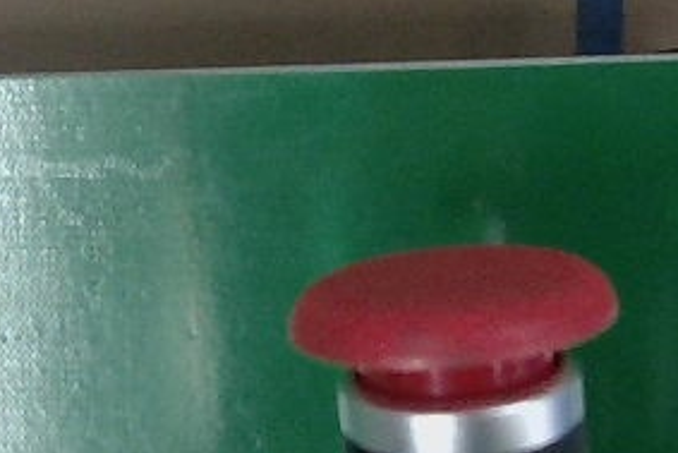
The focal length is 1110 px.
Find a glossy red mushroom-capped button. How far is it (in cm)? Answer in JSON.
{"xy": [444, 324], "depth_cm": 13.4}
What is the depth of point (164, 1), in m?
0.24
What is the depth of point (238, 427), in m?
0.18
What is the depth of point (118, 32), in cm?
24.6
